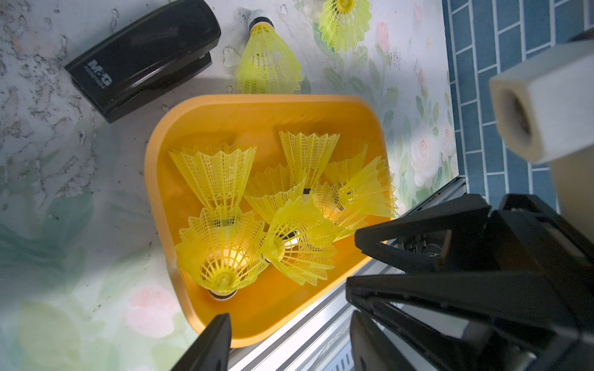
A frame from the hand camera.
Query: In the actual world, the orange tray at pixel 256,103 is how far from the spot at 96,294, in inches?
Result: I'd say 6.8in.
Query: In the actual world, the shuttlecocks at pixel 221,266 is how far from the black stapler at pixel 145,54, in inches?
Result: I'd say 5.7in.
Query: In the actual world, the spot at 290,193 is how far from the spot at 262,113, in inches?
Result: I'd say 2.6in.
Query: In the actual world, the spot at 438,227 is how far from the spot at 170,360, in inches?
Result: I'd say 9.1in.
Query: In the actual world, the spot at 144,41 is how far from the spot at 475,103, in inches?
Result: I'd say 29.0in.
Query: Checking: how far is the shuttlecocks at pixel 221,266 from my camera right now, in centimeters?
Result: Close to 15.5cm.
